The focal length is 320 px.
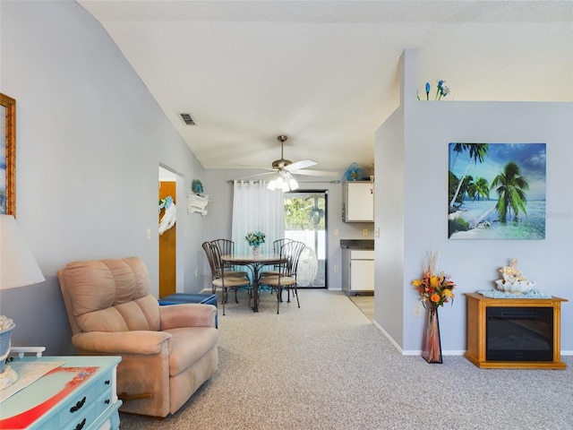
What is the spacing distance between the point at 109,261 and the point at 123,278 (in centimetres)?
16

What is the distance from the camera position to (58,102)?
2205 millimetres

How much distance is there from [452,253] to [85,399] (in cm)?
301

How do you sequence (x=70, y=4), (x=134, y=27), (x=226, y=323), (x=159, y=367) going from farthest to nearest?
(x=226, y=323) → (x=134, y=27) → (x=70, y=4) → (x=159, y=367)

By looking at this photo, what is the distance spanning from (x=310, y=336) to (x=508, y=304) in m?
1.91

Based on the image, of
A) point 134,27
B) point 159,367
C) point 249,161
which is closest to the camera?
point 159,367

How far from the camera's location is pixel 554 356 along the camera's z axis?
8.98 ft

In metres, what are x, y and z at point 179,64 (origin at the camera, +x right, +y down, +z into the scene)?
(-1.07, -1.51, 3.17)

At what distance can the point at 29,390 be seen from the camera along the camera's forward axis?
4.22 feet

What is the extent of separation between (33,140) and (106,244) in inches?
42.9

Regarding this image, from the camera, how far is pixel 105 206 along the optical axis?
9.15ft

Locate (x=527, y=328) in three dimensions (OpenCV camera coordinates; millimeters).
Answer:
(2111, 991, 2766)

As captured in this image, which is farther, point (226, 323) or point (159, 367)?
point (226, 323)

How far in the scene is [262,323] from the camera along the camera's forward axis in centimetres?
397

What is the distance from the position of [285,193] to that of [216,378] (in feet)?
13.4

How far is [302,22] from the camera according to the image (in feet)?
9.02

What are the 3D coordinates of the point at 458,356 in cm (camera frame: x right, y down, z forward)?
(162, 133, 297)

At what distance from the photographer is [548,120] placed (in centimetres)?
303

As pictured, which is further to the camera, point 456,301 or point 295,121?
point 295,121

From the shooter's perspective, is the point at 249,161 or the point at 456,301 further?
the point at 249,161

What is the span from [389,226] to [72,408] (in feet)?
9.95

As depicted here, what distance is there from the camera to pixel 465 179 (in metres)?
3.01

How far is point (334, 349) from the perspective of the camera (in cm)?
311
